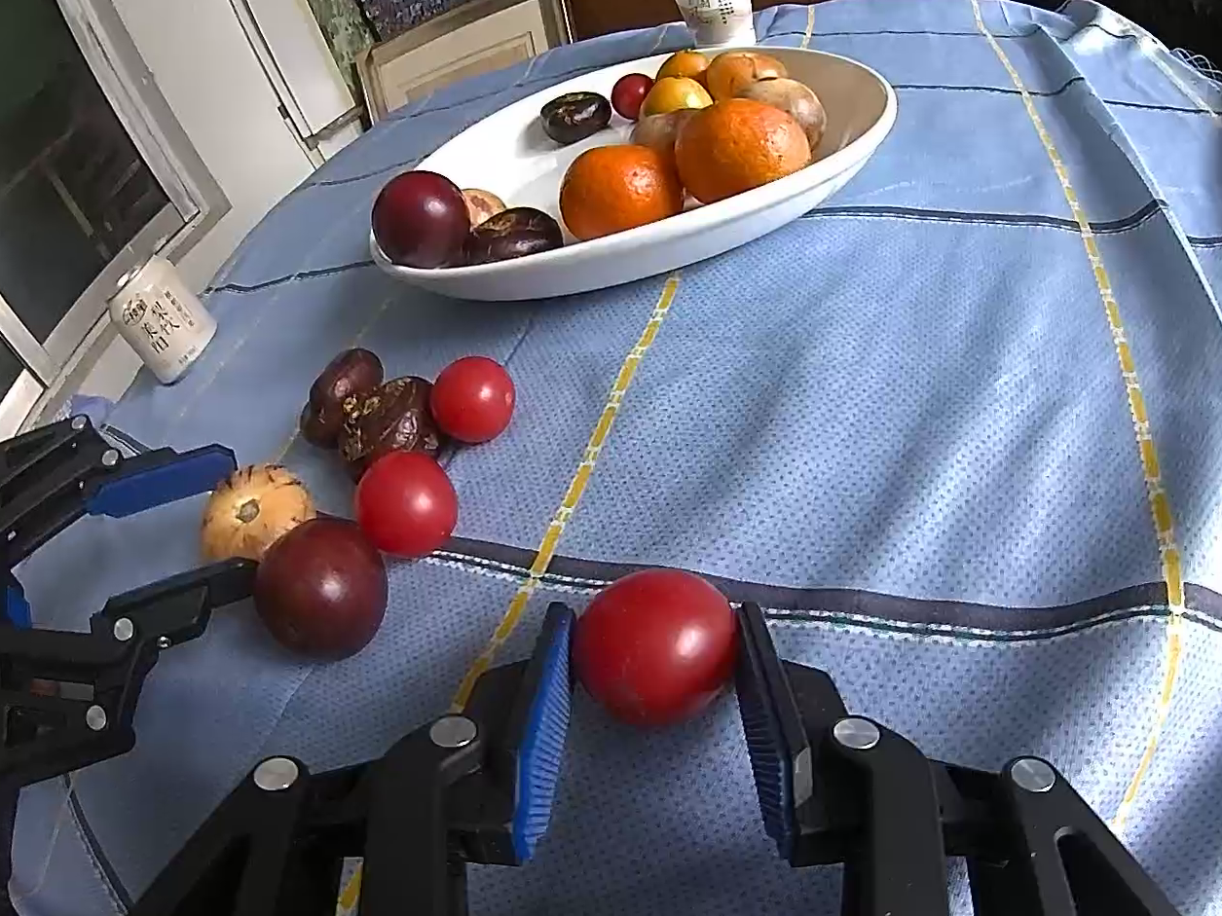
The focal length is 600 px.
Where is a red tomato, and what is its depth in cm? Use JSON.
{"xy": [653, 646], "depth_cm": 10.6}
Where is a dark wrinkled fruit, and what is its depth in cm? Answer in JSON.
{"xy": [518, 234], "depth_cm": 20.9}
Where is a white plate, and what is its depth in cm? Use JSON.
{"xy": [502, 154], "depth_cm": 32.4}
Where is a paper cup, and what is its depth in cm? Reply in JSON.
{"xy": [713, 0], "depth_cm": 37.7}
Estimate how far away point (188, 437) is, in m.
0.278
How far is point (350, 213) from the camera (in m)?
0.410
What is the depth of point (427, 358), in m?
0.233
